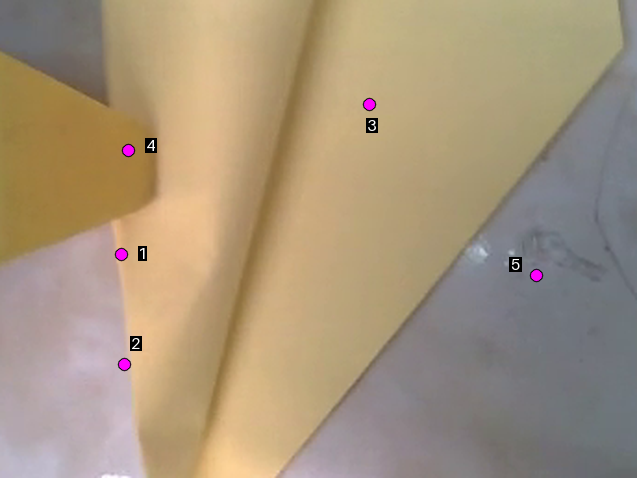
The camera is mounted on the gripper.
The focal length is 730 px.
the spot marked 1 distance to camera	0.15m
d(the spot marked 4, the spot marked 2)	0.05m
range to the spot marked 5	0.13m
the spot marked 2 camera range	0.15m
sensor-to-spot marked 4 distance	0.13m
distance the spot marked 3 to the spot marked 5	0.04m
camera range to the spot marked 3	0.14m
